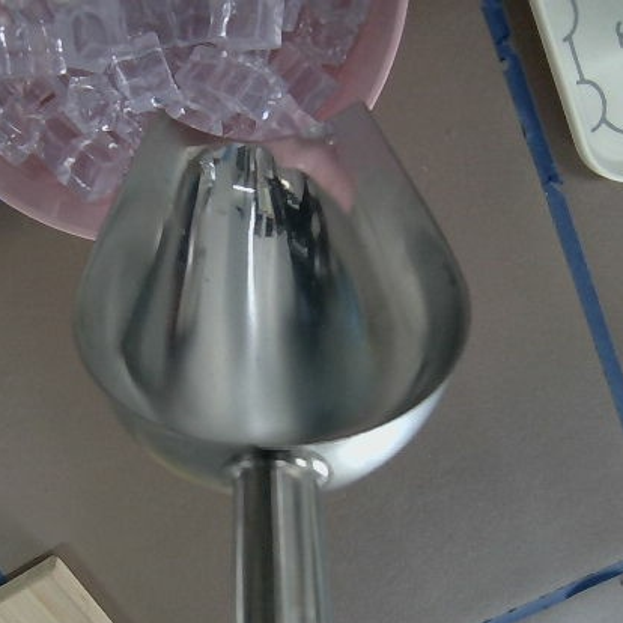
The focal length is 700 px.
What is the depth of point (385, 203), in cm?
16.3
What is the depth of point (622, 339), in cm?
41.7
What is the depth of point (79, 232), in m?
0.281
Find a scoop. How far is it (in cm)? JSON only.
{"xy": [271, 322], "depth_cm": 14.7}
